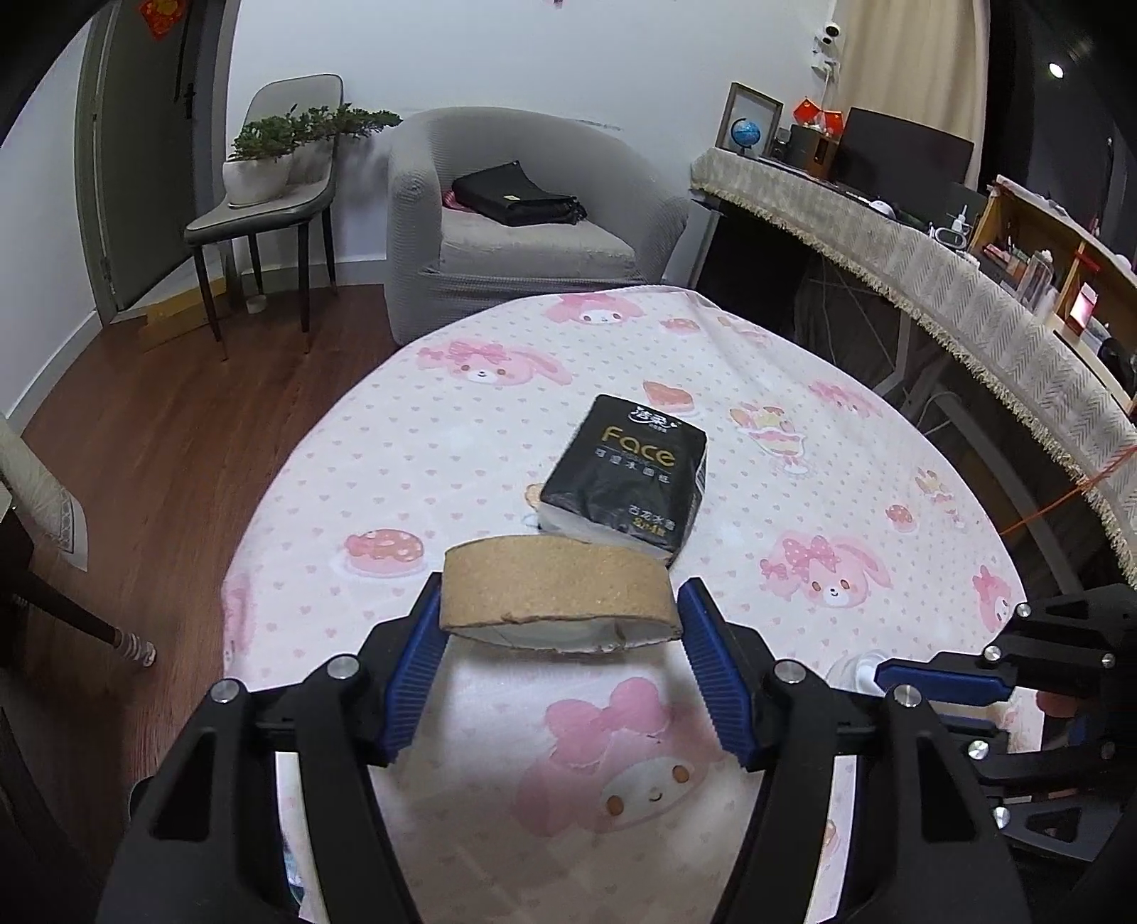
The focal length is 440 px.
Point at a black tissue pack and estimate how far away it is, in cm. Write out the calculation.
Pixel: (629, 473)
Edges: (559, 457), (702, 500)
Size in the image = √((702 - 559)² + (500 - 457)²) = 149 px
Real size ≈ 6.0 cm
Distance = focal length · real size / size in the image = 440 · 6.0 / 149 = 17.7 cm
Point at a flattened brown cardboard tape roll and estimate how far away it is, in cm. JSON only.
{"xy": [556, 587], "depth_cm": 10.0}
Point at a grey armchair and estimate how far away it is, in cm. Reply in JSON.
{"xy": [526, 235], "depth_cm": 90.8}
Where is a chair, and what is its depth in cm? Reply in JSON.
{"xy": [273, 207], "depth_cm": 77.6}
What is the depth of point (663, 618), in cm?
10.2
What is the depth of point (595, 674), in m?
0.129
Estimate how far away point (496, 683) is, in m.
0.121
